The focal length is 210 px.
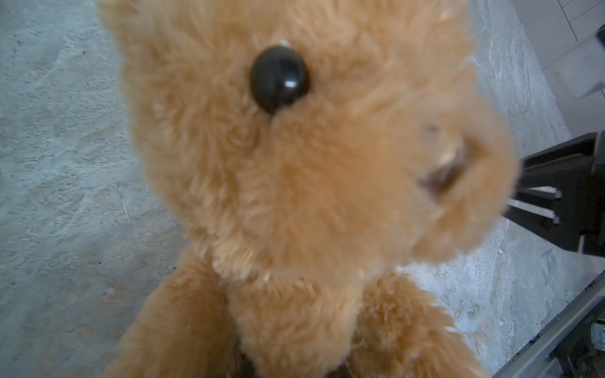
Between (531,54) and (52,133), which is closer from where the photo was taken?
(52,133)

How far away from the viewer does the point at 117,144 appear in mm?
150

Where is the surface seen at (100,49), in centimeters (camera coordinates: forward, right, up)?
(15.9, -14.4, 10.8)

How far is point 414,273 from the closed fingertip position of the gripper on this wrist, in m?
0.181

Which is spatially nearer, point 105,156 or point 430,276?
point 105,156

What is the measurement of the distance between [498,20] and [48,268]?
75.9cm

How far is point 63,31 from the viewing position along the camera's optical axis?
0.153 meters

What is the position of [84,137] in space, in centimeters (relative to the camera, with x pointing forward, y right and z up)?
(14.4, -14.1, 4.1)

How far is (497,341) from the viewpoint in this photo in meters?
0.242

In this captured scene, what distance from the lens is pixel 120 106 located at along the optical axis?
15.6 cm

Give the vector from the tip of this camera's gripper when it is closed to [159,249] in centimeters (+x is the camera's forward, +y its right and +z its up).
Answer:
(5.1, -9.0, 2.0)

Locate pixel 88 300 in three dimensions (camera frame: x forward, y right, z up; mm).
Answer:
(127, -122, -56)

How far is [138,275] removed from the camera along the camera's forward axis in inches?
5.43

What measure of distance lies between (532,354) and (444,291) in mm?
156

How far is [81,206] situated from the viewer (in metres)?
0.135

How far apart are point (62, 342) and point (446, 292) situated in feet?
1.053

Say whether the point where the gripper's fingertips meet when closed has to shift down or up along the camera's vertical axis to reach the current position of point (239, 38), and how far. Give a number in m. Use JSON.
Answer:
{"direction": "up", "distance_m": 0.088}

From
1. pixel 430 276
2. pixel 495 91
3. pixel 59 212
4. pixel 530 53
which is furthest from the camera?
pixel 530 53

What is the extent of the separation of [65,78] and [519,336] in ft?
1.666

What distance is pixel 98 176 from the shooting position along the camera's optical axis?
14.2 centimetres

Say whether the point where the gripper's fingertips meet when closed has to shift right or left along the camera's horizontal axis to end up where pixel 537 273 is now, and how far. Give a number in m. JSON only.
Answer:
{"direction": "right", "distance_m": 0.349}

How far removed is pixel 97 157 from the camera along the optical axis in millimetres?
144

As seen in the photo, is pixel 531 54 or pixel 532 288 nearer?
pixel 532 288

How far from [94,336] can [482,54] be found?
619 mm

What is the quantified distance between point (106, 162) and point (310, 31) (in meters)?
0.163

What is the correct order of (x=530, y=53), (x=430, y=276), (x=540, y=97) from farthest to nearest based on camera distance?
(x=530, y=53)
(x=540, y=97)
(x=430, y=276)

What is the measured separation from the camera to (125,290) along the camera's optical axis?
5.27 inches
